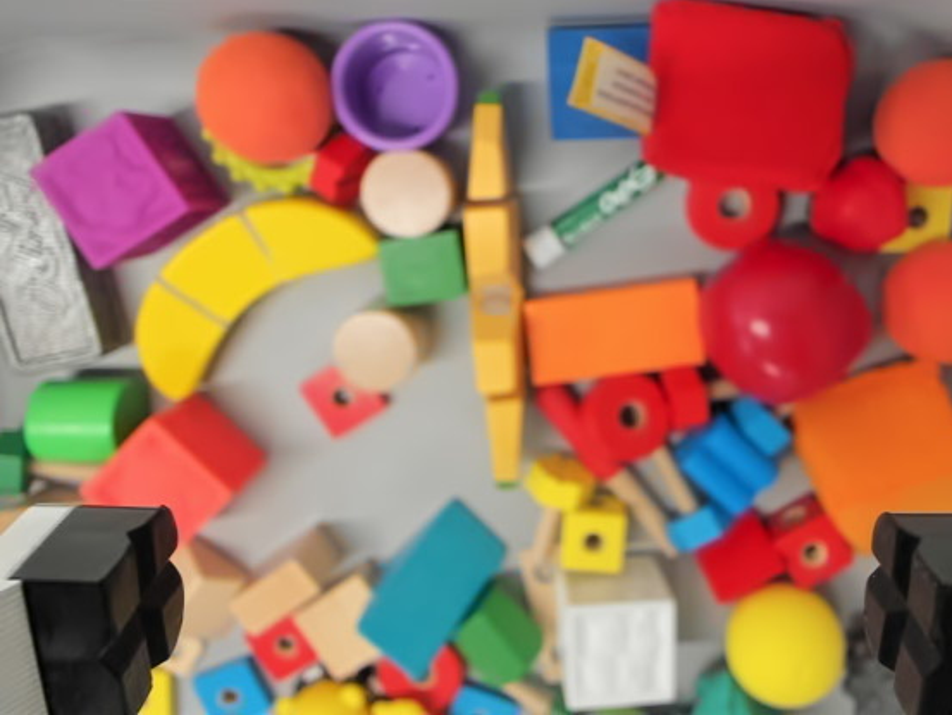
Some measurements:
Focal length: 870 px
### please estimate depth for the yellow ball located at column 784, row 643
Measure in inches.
The camera sees the yellow ball located at column 784, row 643 at a depth of 17.6in.

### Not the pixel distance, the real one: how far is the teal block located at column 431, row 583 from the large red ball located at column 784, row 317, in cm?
The vector from the teal block located at column 431, row 583 to the large red ball located at column 784, row 317 has a length of 23.1cm.

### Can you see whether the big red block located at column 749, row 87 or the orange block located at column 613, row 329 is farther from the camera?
Measured from the camera, the farther of the big red block located at column 749, row 87 and the orange block located at column 613, row 329 is the orange block.

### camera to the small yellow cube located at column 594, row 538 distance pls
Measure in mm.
Along the camera's viewing axis, the small yellow cube located at column 594, row 538 is 474mm out.

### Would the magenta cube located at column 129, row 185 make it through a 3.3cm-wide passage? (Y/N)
N.

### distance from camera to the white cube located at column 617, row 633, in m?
The white cube located at column 617, row 633 has a depth from the camera of 0.444m.

